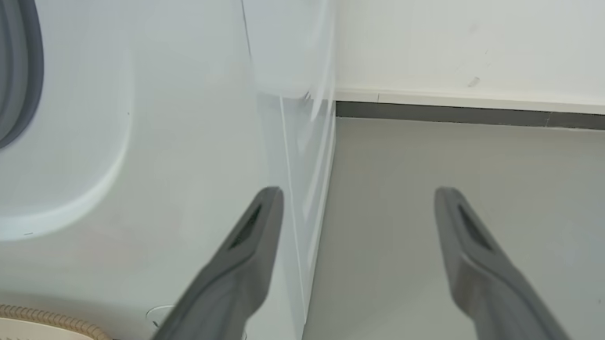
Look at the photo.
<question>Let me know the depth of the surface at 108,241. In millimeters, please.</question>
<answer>Its depth is about 363 mm.</answer>
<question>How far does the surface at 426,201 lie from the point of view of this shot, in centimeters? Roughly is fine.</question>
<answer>Roughly 71 cm.</answer>
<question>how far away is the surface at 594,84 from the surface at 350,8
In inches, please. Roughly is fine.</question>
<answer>It comes to 22 in.</answer>
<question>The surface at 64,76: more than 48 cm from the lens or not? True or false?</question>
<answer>false</answer>
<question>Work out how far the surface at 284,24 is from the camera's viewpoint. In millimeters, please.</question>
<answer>Roughly 295 mm from the viewpoint.</answer>
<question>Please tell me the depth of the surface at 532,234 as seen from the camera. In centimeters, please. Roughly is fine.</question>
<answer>Close to 62 cm.</answer>
